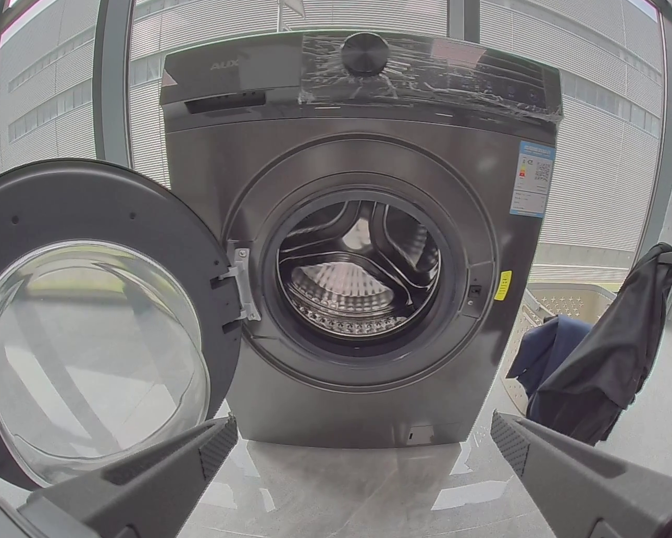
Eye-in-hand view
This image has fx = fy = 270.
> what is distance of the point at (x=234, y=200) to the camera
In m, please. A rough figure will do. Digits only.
0.38
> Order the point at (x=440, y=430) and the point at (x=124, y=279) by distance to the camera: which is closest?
point at (x=124, y=279)
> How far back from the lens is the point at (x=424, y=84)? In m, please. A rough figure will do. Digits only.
0.29
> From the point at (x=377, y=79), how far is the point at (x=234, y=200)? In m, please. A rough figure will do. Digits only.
0.25
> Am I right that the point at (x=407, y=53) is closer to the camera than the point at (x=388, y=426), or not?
yes
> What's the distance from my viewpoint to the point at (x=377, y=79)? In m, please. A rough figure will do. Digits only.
0.30
